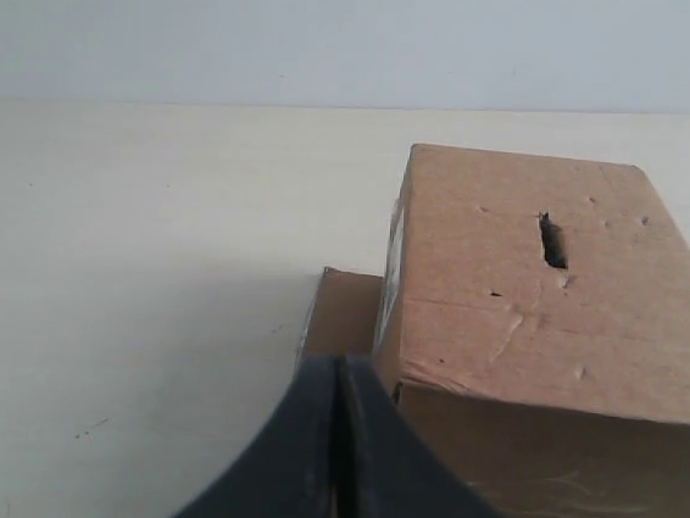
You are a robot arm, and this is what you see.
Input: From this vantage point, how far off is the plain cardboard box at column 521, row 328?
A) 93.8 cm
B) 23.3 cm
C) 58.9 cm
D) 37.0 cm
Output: B)
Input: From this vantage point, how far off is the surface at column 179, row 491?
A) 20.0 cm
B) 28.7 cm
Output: B)
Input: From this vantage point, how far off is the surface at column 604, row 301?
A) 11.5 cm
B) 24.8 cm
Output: B)
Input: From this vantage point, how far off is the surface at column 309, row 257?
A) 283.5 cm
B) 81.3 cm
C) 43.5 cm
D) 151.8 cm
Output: C)
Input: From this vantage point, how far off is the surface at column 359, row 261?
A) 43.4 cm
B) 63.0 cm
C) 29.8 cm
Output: A)
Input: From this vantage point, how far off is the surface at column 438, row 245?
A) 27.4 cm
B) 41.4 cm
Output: A)
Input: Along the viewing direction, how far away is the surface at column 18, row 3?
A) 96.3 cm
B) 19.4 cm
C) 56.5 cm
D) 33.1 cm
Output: C)
